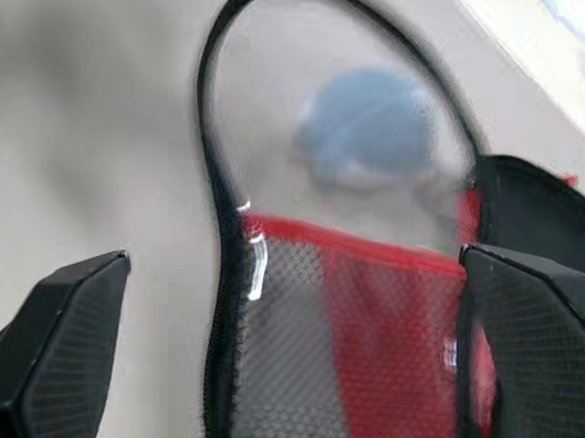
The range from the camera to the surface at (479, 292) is 10.3 cm.
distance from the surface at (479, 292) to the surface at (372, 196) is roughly 19.5 cm
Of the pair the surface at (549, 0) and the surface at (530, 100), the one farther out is the surface at (549, 0).
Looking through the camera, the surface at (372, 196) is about 29.5 cm away.
